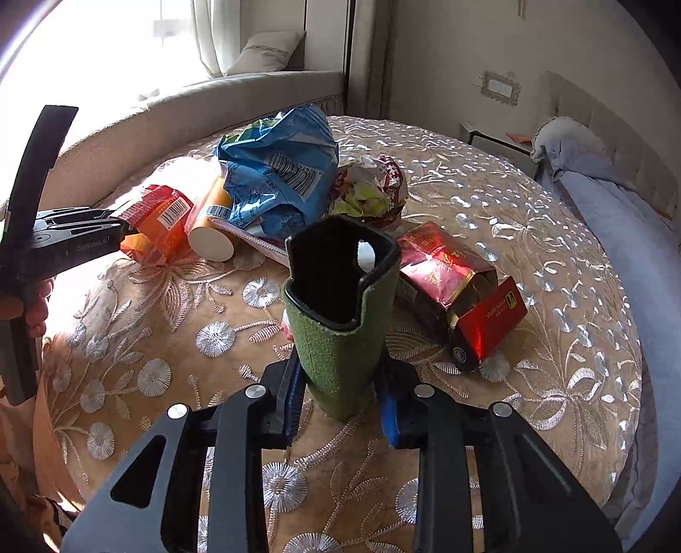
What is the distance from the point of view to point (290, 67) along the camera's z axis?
1.11 m

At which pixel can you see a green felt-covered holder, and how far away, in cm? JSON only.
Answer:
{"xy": [341, 314], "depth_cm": 9.2}

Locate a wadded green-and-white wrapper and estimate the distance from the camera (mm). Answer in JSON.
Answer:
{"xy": [370, 191], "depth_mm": 162}

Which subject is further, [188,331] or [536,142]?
[536,142]

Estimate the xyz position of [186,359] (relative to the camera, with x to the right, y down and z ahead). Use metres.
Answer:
(-0.088, 0.046, 0.127)

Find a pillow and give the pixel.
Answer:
(265, 51)

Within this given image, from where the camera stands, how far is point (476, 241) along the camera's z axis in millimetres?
217

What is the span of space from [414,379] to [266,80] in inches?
32.91

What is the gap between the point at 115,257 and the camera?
18.1 centimetres

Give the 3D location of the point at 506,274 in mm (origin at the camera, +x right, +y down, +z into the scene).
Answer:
(140, -4, 189)

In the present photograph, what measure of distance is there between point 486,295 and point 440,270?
1.16 inches

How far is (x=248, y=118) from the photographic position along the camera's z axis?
1.889 feet

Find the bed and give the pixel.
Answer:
(616, 221)

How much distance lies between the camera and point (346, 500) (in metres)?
0.08

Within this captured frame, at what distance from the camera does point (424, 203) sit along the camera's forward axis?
0.844ft

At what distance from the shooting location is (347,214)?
0.521 feet

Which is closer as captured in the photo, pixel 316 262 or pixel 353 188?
pixel 316 262

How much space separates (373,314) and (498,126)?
1.97 meters

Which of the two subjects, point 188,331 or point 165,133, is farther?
point 165,133

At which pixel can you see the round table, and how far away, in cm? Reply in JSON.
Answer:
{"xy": [554, 263], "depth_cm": 20.7}

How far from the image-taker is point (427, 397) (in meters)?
0.07

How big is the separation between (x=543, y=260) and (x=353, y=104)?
1355 mm

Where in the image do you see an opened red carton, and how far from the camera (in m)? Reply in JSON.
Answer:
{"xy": [459, 290], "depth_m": 0.124}
